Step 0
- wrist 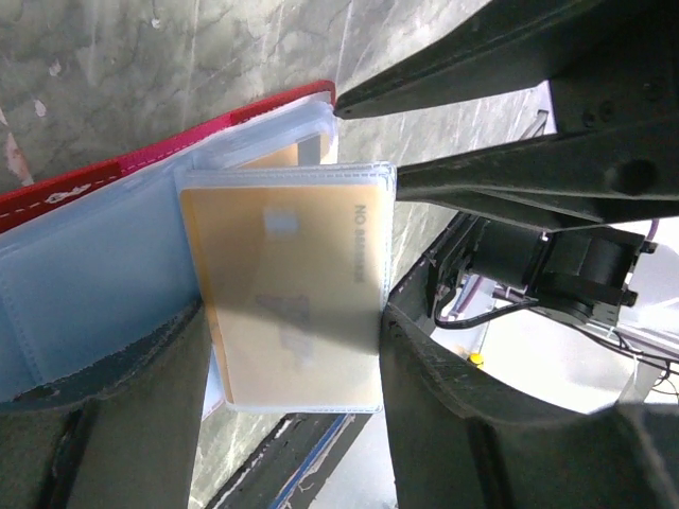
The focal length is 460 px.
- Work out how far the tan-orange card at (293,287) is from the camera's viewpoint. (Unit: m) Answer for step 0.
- 0.132 m
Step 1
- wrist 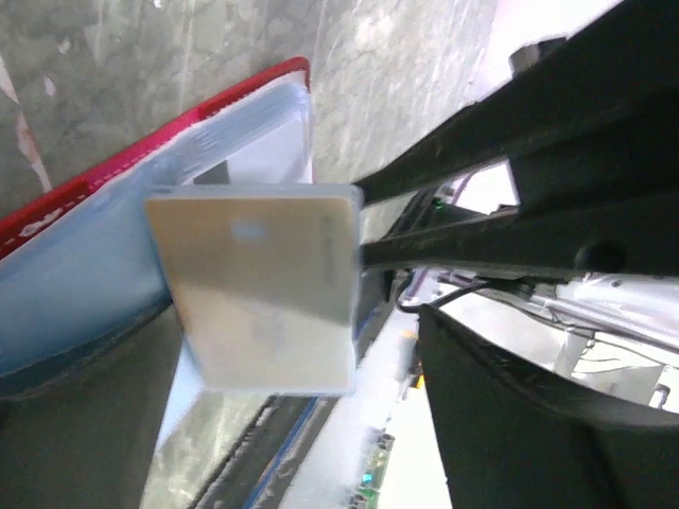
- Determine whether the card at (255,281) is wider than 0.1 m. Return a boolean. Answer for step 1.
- false
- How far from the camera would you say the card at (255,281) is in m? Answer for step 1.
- 0.130 m
